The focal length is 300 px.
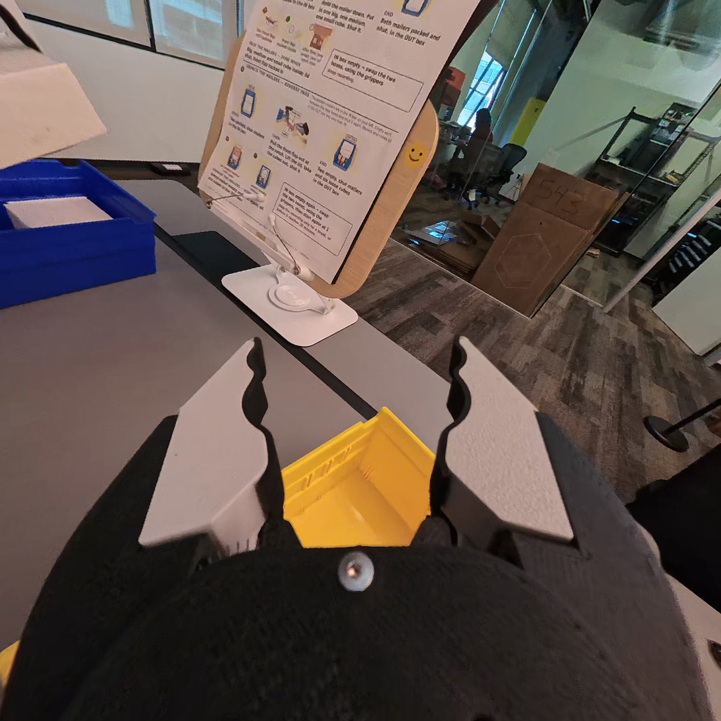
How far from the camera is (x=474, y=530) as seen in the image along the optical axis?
0.219 feet

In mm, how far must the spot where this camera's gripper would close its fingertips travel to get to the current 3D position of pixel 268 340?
360

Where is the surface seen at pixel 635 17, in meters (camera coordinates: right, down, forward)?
(3.845, -4.795, 4.228)

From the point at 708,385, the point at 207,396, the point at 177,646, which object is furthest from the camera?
the point at 708,385

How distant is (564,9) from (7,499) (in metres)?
7.85

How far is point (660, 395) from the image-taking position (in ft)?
7.22

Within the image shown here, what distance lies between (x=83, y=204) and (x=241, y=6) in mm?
3281

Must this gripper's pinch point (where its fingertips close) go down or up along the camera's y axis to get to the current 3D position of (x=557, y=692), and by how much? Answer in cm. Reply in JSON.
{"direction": "down", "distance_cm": 5.6}

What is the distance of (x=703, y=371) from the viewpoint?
8.918 ft

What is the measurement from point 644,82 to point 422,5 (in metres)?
6.77

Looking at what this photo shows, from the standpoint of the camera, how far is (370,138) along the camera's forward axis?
332 mm

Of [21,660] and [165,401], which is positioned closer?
[21,660]

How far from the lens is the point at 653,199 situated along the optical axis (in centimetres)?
443.4

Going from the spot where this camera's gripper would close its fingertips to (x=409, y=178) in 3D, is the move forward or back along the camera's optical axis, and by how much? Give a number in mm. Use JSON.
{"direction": "forward", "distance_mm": 171}

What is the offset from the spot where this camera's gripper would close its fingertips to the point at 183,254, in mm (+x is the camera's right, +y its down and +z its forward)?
(-338, -189, 425)

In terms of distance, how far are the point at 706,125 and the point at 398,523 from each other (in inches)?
267.16

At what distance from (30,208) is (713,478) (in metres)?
1.13

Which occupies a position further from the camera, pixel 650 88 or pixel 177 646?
pixel 650 88

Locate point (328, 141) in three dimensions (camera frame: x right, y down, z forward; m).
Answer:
(-0.038, -0.258, 0.356)

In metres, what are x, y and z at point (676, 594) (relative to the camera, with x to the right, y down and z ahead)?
(0.395, 0.293, 0.378)

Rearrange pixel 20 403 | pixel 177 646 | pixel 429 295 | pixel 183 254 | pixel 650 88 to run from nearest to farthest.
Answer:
pixel 177 646 < pixel 20 403 < pixel 183 254 < pixel 429 295 < pixel 650 88

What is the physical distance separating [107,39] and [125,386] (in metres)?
3.07

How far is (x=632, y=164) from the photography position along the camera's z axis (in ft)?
15.06

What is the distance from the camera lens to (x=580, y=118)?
194.11 inches

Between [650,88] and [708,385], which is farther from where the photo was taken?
[650,88]

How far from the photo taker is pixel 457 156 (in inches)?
191.83

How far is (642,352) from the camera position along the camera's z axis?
266.4 cm
